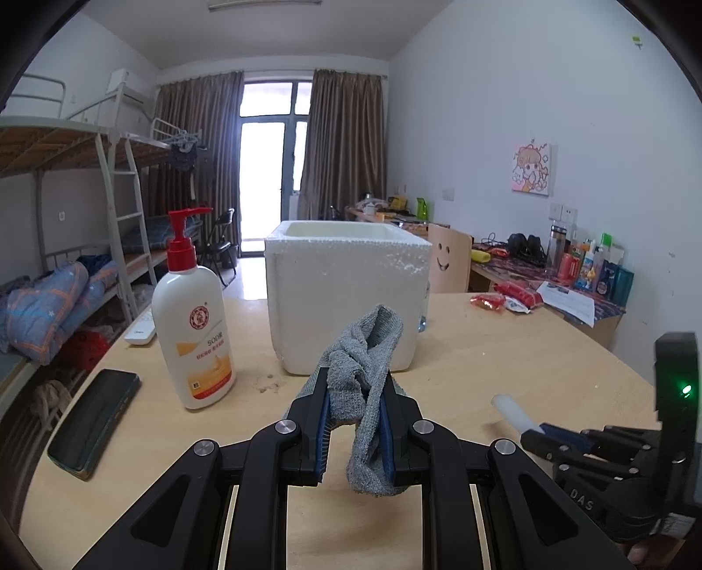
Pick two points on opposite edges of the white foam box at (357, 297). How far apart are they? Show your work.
Real size: about 16.7 cm
Edges: (267, 297), (424, 297)
Size in pixels = 424 - 267 = 157 px
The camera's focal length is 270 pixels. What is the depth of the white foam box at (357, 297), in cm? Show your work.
Depth = focal length * real size / size in pixels = 270 * 16.7 / 157 = 28.7 cm
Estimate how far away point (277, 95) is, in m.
2.79
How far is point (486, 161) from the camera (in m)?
1.49
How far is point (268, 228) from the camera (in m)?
3.54
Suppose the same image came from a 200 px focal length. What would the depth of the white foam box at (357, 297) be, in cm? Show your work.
Depth = focal length * real size / size in pixels = 200 * 16.7 / 157 = 21.3 cm
